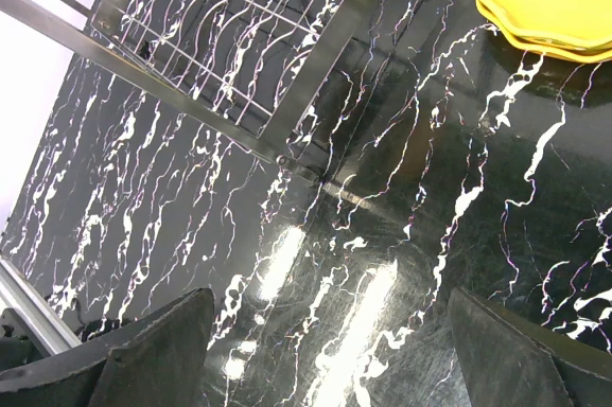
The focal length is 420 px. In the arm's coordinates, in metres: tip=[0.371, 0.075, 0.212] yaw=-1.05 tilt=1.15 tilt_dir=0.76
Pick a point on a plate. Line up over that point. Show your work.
Plate: at (591, 16)
Going straight down, the gripper lands at: (456, 317)
Offset right in the picture ≈ 0.112 m
Offset up in the picture ≈ 0.196 m
Picture right, in the arm's axes = (cos(yaw), sin(yaw)) = (cos(-1.05), sin(-1.05)) = (0.498, -0.867)
Picture up, in the arm's axes = (-sin(yaw), cos(yaw)) = (0.867, 0.498)
Move = offset right * picture right + offset up * picture up = 0.112 * (0.498, -0.867) + 0.196 * (0.867, 0.498) = (0.226, 0.001) m
Target = tip + move = (0.371, 0.075) + (0.226, 0.001) = (0.597, 0.076) m
Distance to move = sqrt(0.226^2 + 0.001^2) = 0.226 m
Already lined up (within 0.02 m)? 0.226 >= 0.02, so no
